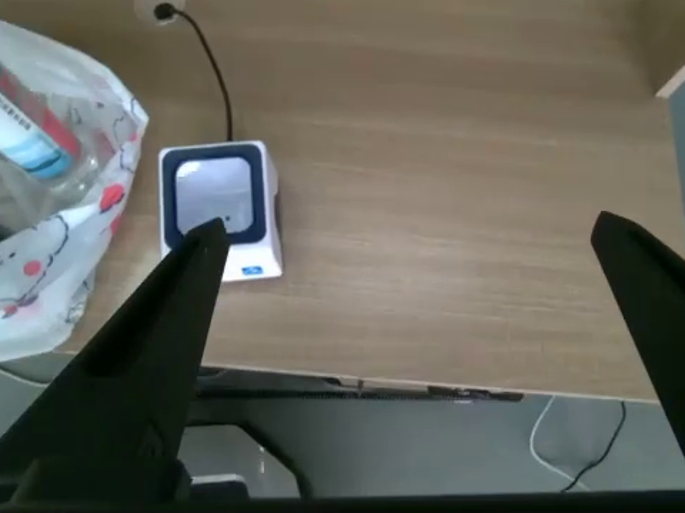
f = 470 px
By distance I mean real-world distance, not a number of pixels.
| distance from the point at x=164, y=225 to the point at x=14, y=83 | 14.6 cm |
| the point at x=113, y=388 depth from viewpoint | 7.5 cm |
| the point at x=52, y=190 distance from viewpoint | 46.4 cm |
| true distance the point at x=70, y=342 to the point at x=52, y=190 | 15.1 cm |
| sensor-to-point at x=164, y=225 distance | 39.6 cm |
